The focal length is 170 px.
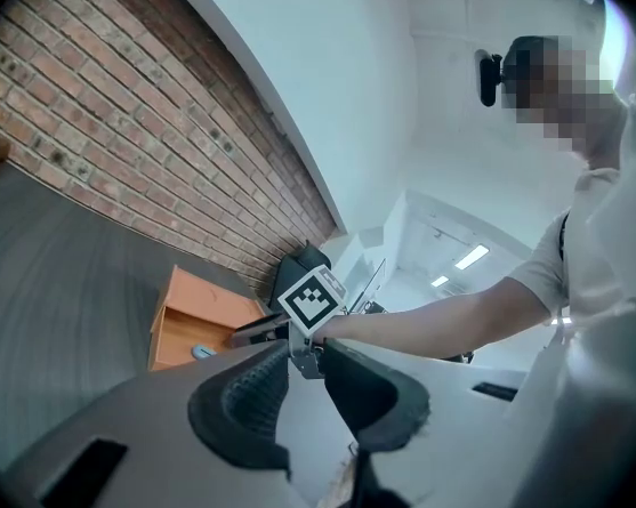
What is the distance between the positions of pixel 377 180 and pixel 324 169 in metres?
0.748

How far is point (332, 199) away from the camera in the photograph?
100.7 cm

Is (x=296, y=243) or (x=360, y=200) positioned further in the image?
(x=360, y=200)

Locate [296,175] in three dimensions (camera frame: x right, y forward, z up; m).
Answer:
(-0.110, 0.864, 0.418)

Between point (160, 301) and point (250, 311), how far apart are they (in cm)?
21.2

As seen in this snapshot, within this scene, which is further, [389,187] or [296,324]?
[389,187]

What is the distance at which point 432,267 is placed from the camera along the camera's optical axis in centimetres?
445.5

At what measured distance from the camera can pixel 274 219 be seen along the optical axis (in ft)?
2.941

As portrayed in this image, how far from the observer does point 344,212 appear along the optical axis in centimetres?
118.7

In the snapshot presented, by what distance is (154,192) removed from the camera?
0.407 meters

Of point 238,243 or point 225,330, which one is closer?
point 225,330

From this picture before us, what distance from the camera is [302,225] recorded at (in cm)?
109.9

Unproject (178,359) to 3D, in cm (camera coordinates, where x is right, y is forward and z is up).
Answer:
(-21.9, 19.9, -17.0)

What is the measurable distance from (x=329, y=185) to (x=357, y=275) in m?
1.625

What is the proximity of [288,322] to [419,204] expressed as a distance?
1825 mm

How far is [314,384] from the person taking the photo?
40.2 cm

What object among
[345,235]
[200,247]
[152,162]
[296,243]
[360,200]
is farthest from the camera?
[345,235]

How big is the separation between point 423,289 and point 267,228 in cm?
576.5

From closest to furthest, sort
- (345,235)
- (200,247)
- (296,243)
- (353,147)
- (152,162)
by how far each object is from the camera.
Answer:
(152,162) < (200,247) < (353,147) < (296,243) < (345,235)

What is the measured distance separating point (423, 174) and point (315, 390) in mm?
1888

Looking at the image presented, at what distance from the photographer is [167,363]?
0.453 feet

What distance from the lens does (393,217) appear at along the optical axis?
148.1 cm

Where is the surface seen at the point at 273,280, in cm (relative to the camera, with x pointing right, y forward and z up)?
(-29.6, 112.0, -17.6)
